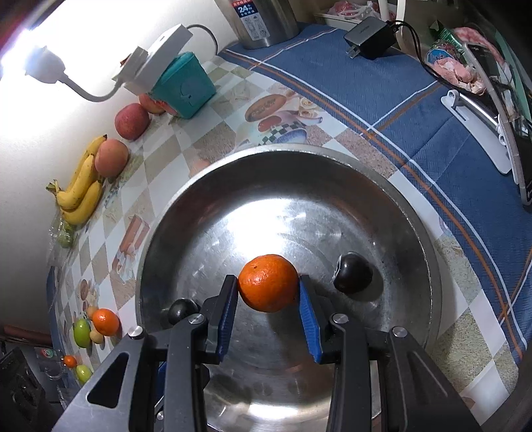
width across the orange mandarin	3.5 cm
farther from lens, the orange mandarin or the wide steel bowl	The wide steel bowl
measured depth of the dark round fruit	15.0 cm
